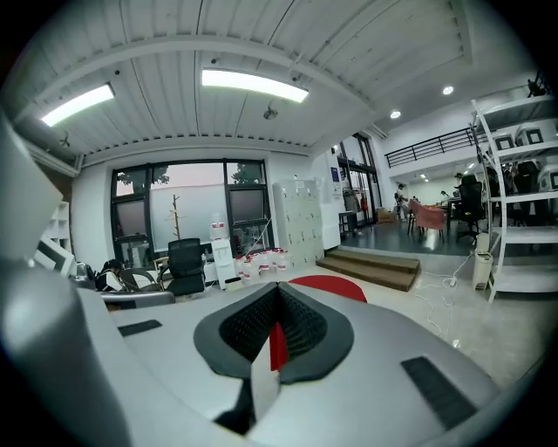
Query: the depth at the red tablecloth located at <339, 285>?
Result: In this image, the depth of the red tablecloth located at <339, 285> is roughly 68 centimetres.
Query: Depth of the spot at pixel <205, 137> from the viewer?
Result: In this image, the depth of the spot at pixel <205, 137> is roughly 215 centimetres.
Query: How far from the spot at pixel <205, 137> is the red tablecloth located at <339, 285>?
Result: Measured in 3D, the distance from the red tablecloth located at <339, 285> to the spot at pixel <205, 137> is 307 centimetres.
Query: The spot at pixel <349, 197> or the spot at pixel <202, 209>: which one is nearer the camera?
Result: Between the spot at pixel <349, 197> and the spot at pixel <202, 209>, the one more in the foreground is the spot at pixel <202, 209>.
Query: What distance is the spot at pixel <198, 229> from the camera at?
Result: The spot at pixel <198, 229> has a depth from the camera of 242 centimetres.
